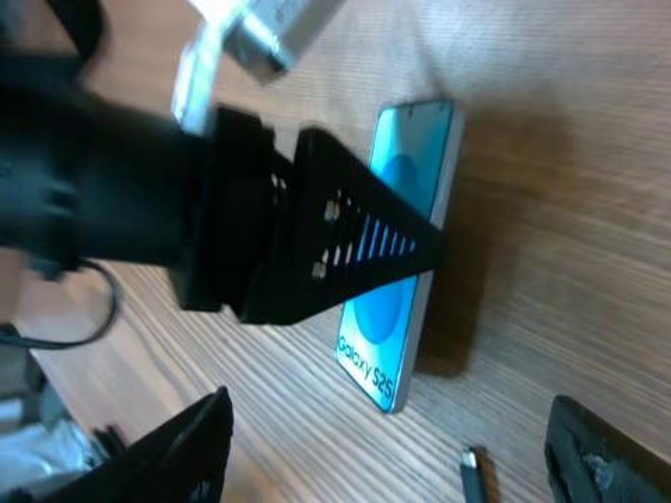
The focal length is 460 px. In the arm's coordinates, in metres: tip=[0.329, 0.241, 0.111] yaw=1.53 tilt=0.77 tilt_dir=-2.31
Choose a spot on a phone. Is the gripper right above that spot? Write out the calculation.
Phone: at (417, 139)
Going straight down, the gripper lands at: (561, 341)
Offset right in the image ≈ -0.057 m
Offset up in the image ≈ 0.091 m
Image right, in the arm's axes = (cos(yaw), sin(yaw)) = (cos(1.53), sin(1.53)) = (0.041, 0.999)
Image up, in the arm's axes = (-sin(yaw), cos(yaw)) = (-0.999, 0.041)
Move = offset right * image right + offset up * image up = -0.057 * (0.041, 0.999) + 0.091 * (-0.999, 0.041) = (-0.093, -0.053) m
Goal = tip + move = (0.329, 0.241) + (-0.093, -0.053) = (0.236, 0.188) m
Distance to move = sqrt((-0.093)^2 + (-0.053)^2) = 0.107 m
Lined up (within 0.02 m)? 0.107 >= 0.02, so no
